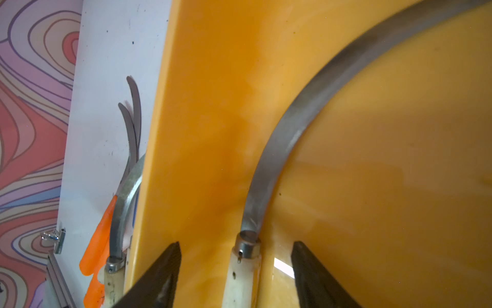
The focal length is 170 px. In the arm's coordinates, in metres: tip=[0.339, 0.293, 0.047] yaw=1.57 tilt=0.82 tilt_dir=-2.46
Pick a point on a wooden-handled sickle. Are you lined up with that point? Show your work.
Wooden-handled sickle: pixel (279, 138)
Where the gripper would land if lowered straight down: (247, 247)
Gap right in the picture ≈ 0.022 m
Gap up in the picture ≈ 0.059 m
Picture right, in the arm's axes = (cos(yaw), sin(yaw)) = (cos(1.57), sin(1.57)) = (0.001, 1.000)
Picture up, in the arm's axes = (-sin(yaw), cos(yaw)) = (-1.000, 0.001)
Move = gap right × picture right + gap up × picture up = 0.022 × (0.001, 1.000) + 0.059 × (-1.000, 0.001) = (-0.059, 0.022) m
Target = tip + move = (0.339, 0.293) + (-0.059, 0.022) = (0.280, 0.315) m
Length of the move = √((-0.059)² + 0.022²) = 0.063 m
Lined up (within 0.02 m)? 0.063 ≥ 0.02, so no
